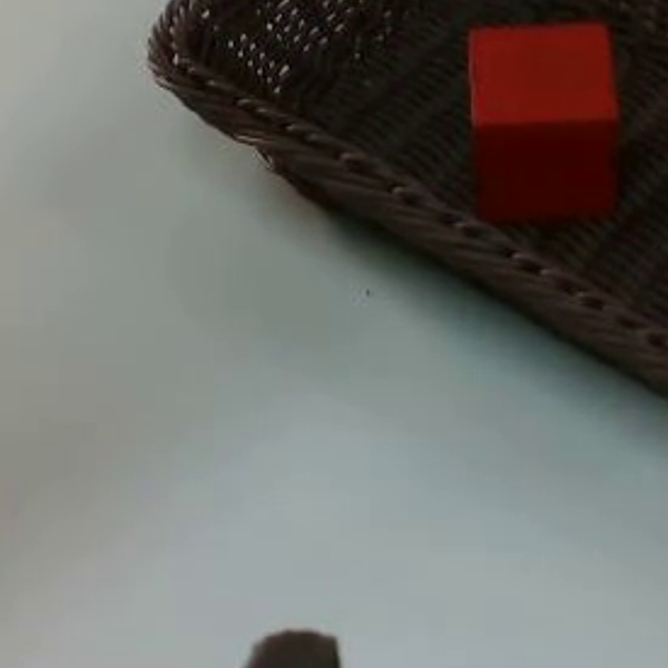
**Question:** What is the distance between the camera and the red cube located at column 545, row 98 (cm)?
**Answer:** 50.0 centimetres from the camera.

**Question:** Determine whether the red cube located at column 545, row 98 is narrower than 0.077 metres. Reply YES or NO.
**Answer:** YES

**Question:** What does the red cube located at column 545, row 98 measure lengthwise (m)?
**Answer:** I make the red cube located at column 545, row 98 about 0.067 metres.

